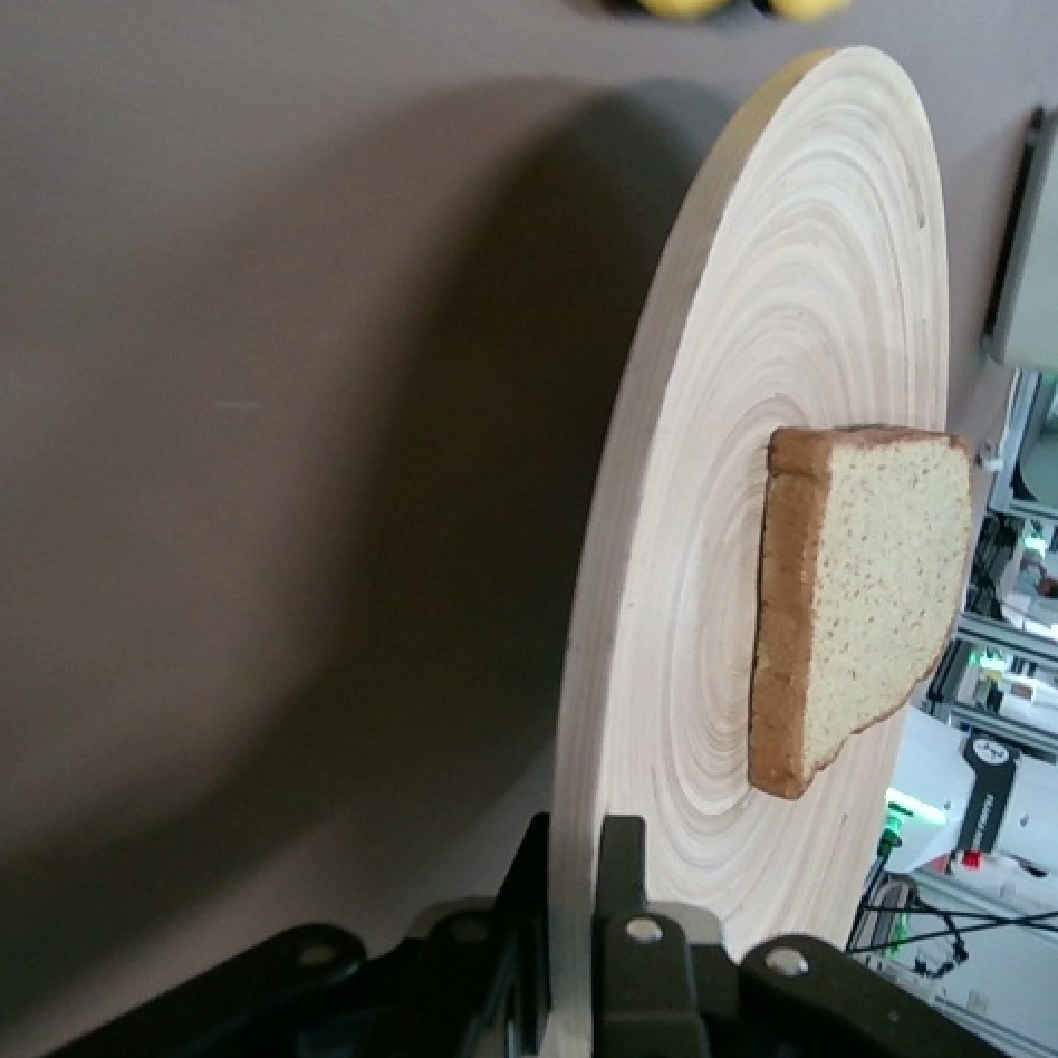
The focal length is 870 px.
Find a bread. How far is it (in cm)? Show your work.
Position in the image: (862, 597)
Endpoints: (851, 735), (873, 428)
Span in pixels = √((873 − 851)² + (735 − 428)²) = 308 px
Real span ≈ 10.5 cm
Depth = focal length × real span / span in pixels = 870 × 10.5 / 308 = 29.7 cm
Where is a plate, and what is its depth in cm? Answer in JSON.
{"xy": [742, 440], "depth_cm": 23.5}
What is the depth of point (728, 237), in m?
0.142
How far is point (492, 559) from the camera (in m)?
0.202
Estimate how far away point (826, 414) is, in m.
0.277
